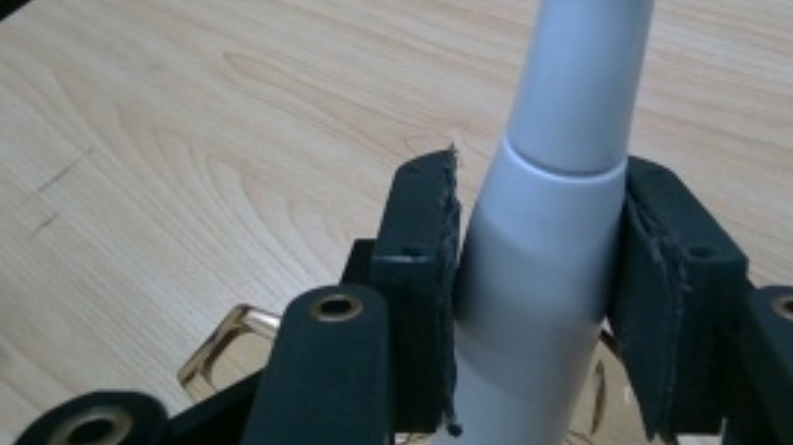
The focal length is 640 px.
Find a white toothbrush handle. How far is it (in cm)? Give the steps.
Position in the image: (579, 89)
Endpoints: (500, 153), (622, 176)
Span in pixels = sqrt((622 - 500)**2 + (176 - 153)**2) = 124 px
Real span ~ 1.6 cm
Distance = focal length * real span / span in pixels = 640 * 1.6 / 124 = 8.3 cm
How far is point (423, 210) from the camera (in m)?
0.09
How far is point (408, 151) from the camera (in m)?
0.28
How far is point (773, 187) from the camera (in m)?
0.24
